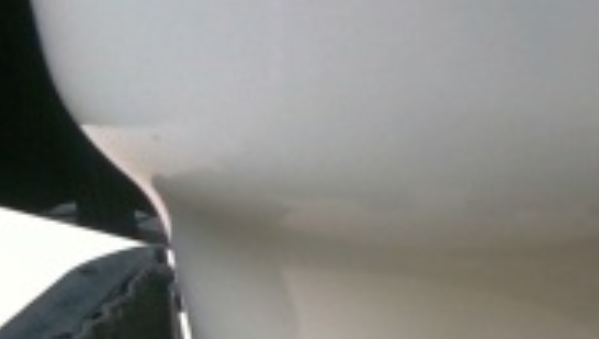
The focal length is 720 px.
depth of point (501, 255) Around 48 mm.
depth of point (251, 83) Around 47 mm.
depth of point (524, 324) Around 51 mm.
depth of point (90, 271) Around 90 mm.
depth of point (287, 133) Around 47 mm.
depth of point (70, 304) Around 81 mm.
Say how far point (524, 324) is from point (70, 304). Around 52 mm.
